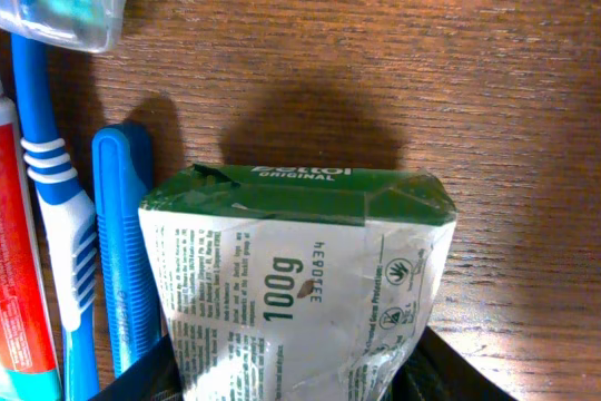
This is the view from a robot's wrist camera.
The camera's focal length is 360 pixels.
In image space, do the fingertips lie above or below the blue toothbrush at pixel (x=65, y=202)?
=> Below.
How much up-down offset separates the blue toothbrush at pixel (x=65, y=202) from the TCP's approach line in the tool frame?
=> Up by 3.5 cm.
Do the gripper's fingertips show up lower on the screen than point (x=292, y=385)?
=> No.
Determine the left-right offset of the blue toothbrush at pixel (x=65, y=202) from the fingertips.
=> Left by 5.5 cm.
